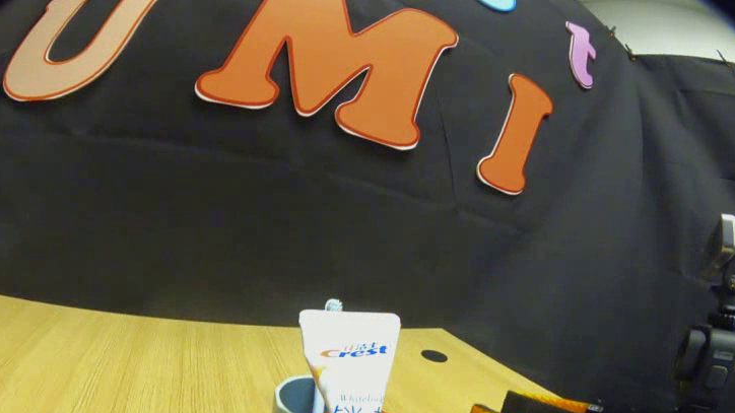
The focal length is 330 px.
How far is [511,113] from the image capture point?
2.130 feet

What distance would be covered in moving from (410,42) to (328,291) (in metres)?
0.55

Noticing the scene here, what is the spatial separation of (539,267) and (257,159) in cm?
73.9

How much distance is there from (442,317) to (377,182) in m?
0.42

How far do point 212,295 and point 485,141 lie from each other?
0.63 meters

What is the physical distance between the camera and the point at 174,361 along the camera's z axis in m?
0.36

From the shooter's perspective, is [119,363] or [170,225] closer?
[119,363]

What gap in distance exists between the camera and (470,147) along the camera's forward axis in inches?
24.91

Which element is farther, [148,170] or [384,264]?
[384,264]

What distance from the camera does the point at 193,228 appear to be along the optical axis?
0.46 metres

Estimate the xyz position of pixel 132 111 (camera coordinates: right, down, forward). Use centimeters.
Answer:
(-33.2, -18.5, 37.0)

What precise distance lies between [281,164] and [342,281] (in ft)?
0.90

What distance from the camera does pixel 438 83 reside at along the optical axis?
0.56m

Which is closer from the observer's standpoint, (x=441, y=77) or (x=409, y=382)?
(x=409, y=382)

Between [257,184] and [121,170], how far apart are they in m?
0.22

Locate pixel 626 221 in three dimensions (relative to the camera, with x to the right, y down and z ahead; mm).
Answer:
(731, -7, 712)

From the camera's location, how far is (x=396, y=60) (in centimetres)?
51.7

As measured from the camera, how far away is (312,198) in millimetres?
534

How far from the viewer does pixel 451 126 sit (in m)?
0.60

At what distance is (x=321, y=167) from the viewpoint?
526 mm

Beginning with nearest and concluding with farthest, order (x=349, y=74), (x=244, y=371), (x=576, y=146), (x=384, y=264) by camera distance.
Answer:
(x=244, y=371)
(x=349, y=74)
(x=384, y=264)
(x=576, y=146)

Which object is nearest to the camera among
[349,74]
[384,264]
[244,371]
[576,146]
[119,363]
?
[119,363]

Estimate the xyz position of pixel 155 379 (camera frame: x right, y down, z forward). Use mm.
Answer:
(-285, 240, 304)
